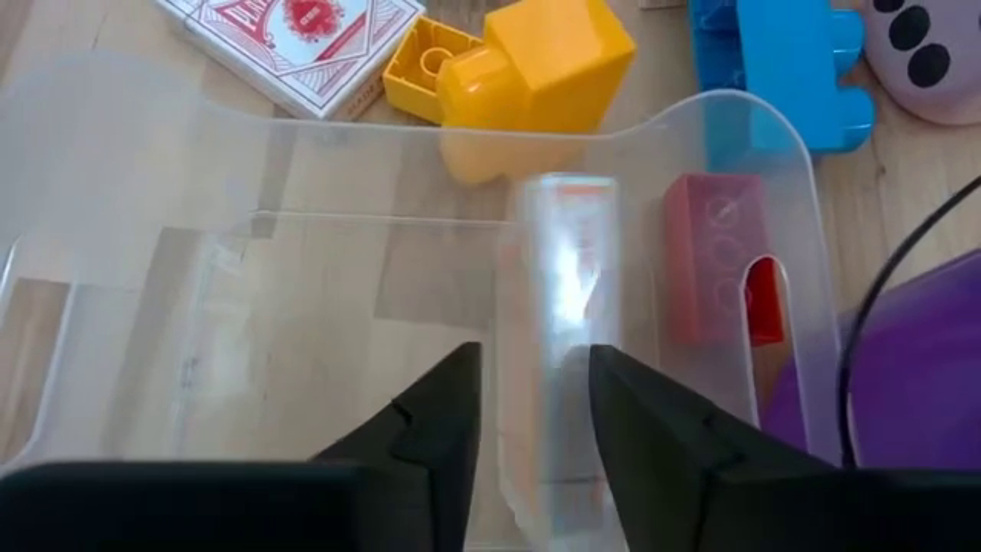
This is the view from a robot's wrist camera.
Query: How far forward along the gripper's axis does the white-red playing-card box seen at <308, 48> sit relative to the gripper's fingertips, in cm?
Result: 11.8 centimeters
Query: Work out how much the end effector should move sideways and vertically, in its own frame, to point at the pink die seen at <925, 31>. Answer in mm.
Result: Right by 169 millimeters; up by 79 millimeters
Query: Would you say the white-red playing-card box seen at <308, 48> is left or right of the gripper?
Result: Left
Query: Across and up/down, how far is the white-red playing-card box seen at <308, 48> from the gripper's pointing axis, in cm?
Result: Left by 8.2 centimeters; up by 7.2 centimeters
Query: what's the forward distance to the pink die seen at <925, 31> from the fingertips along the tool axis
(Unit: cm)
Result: 13.3 centimeters
